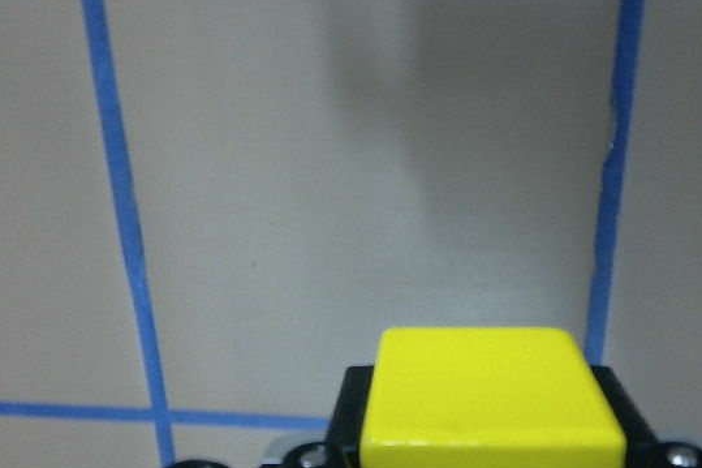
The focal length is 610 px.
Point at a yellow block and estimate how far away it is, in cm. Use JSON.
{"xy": [489, 421], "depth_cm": 11.6}
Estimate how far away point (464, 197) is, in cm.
29.1
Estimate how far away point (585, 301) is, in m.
0.30
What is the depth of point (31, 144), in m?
0.29
